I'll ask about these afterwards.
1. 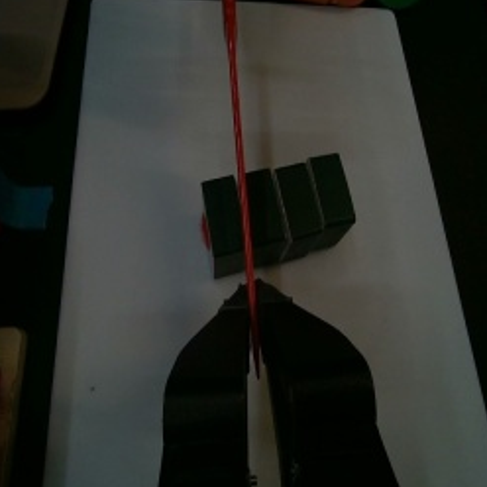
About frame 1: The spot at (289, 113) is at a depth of 22.3 cm.
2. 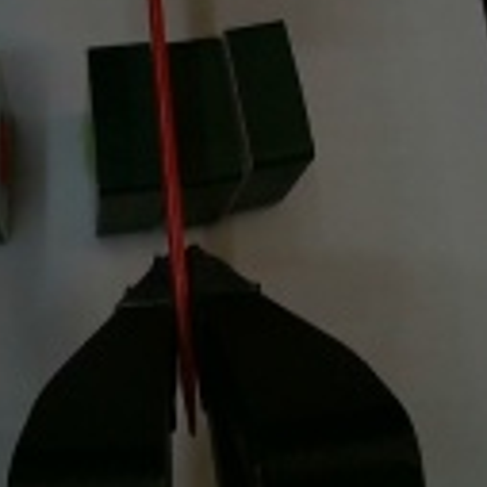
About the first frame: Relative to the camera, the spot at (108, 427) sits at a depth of 15.7 cm.
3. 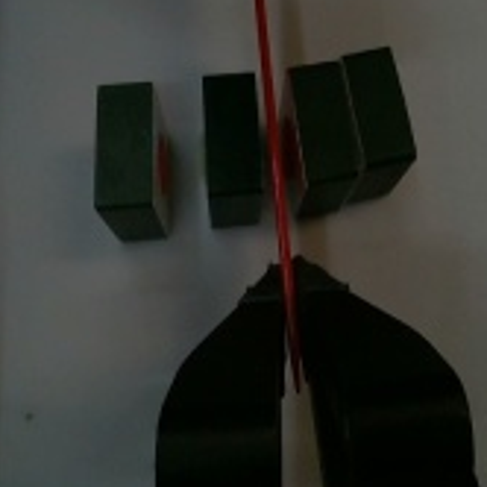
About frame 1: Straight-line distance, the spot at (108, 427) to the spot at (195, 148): 13.7 cm.
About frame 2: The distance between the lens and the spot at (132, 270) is 18.1 cm.
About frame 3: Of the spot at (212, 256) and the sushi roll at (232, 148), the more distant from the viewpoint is the spot at (212, 256).
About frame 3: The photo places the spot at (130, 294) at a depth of 17.1 cm.
